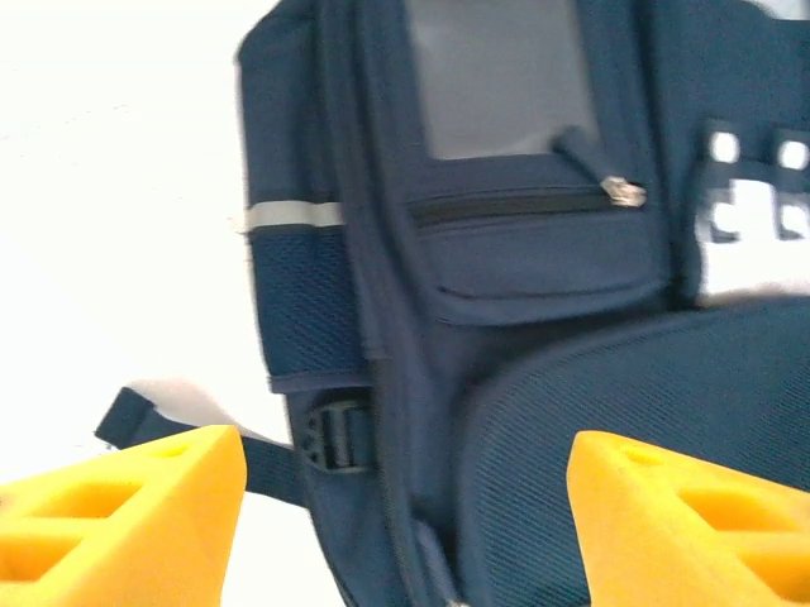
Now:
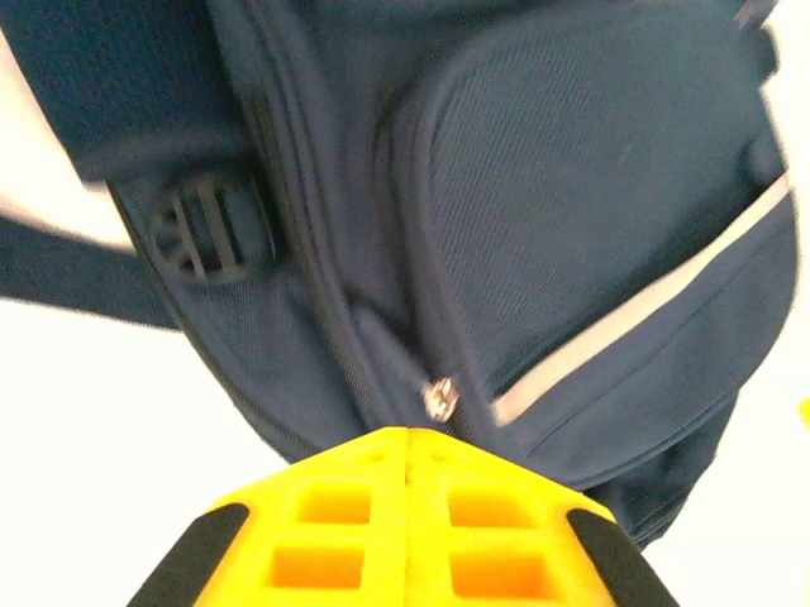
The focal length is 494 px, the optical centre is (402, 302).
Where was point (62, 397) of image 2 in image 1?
[288, 568]
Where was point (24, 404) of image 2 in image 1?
[268, 572]
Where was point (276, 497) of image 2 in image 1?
on the gripper
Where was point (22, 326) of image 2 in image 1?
[268, 521]
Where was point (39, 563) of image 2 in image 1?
out of view
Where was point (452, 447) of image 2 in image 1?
on the gripper
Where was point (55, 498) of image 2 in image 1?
out of view
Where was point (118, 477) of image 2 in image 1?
out of view
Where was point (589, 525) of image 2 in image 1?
on the gripper
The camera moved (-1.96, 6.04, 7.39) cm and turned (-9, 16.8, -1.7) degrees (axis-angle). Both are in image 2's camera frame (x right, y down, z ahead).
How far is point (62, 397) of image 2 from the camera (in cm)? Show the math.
In image 1: (288, 568)
Lens distortion: small
Corrected for the turn = (288, 568) rotated by (9, -16.8, 1.7) degrees = (127, 493)
Disparity in y = 493 - 397 = 96 px
Pixels from centre = 493 - 302 = 191 px
Depth = (focal length * move down - pixels from centre * move ahead) / disparity = (494 * 6.04 - 191 * 7.39) / 96 = (2983.76 - 1411.49) / 96 = 1572.27 / 96 = 16.4 cm
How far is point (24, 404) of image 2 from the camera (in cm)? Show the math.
In image 1: (268, 572)
Lens distortion: small
Corrected for the turn = (268, 572) rotated by (9, -16.8, 1.7) degrees = (103, 500)
Disparity in y = 500 - 404 = 96 px
Pixels from centre = 500 - 302 = 198 px
Depth = (focal length * move down - pixels from centre * move ahead) / disparity = (494 * 6.04 - 198 * 7.39) / 96 = (2983.76 - 1463.22) / 96 = 1520.54 / 96 = 15.8 cm
